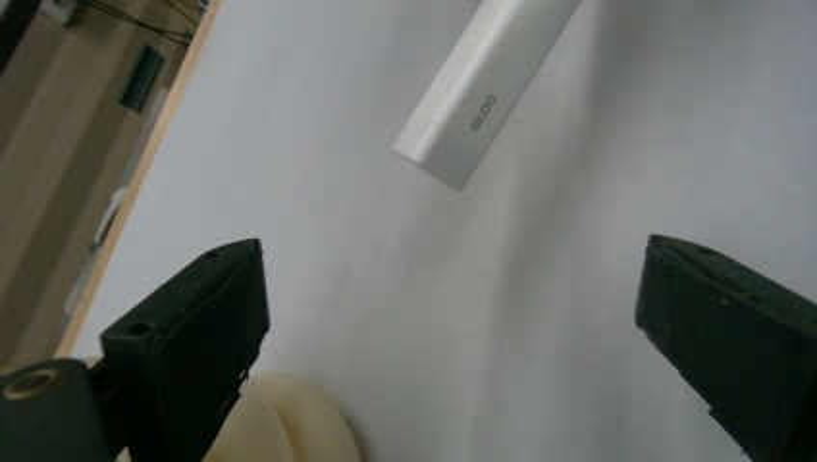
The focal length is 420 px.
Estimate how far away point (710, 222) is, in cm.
12.8
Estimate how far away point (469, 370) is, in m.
0.154
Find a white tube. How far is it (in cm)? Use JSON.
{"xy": [505, 43], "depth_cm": 11.2}
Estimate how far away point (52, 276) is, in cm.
115.9
